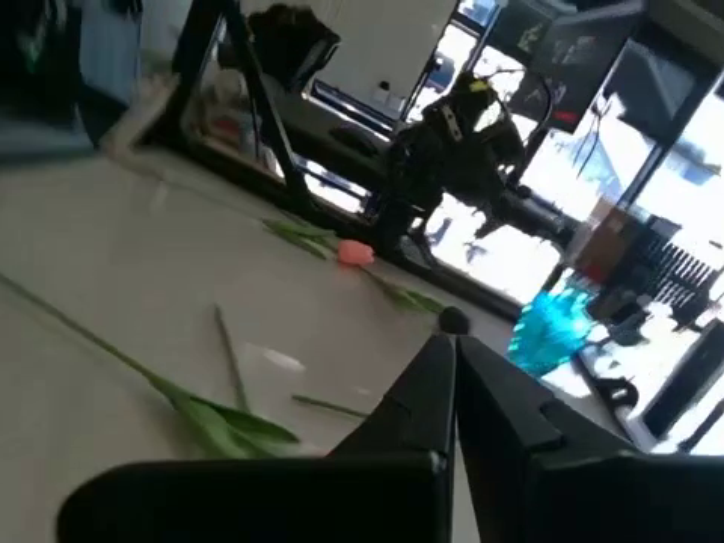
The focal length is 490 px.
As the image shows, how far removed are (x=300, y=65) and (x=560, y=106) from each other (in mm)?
955

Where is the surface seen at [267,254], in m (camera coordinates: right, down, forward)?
(-0.106, -0.020, 0.578)

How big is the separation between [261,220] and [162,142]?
21.2 centimetres

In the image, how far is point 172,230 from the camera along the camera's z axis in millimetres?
520

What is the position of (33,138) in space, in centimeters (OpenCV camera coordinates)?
(-35.4, -14.6, 57.2)

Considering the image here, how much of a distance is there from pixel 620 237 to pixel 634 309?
398 mm

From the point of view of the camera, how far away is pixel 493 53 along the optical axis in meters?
3.267

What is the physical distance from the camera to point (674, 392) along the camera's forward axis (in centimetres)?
215.0

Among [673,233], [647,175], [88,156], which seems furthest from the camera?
[647,175]

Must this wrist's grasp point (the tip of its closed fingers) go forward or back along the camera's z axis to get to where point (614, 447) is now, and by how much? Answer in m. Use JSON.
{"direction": "back", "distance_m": 0.051}

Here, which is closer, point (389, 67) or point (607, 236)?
point (607, 236)

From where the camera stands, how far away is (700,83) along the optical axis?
123.78 inches

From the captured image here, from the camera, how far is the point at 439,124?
22.26 inches

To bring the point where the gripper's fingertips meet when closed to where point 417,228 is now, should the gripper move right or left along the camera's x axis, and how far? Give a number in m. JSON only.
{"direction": "right", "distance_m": 0.070}

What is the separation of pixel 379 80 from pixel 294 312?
2822 mm

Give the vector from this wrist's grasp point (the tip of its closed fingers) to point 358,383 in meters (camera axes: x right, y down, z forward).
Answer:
(-0.025, 0.078, 0.315)

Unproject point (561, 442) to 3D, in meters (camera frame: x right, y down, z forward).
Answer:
(0.025, 0.022, 0.059)

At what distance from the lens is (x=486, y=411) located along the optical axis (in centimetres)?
7.5

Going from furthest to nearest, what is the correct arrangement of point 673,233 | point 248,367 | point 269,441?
point 673,233 → point 248,367 → point 269,441

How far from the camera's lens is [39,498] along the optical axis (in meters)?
0.228

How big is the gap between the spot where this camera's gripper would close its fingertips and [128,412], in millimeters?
247

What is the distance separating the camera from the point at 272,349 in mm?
411

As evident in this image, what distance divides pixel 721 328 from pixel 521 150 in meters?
2.067

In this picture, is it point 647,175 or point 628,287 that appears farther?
point 647,175

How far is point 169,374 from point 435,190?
0.483 meters

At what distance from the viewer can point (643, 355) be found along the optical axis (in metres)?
3.115

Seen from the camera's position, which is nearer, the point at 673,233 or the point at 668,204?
the point at 673,233
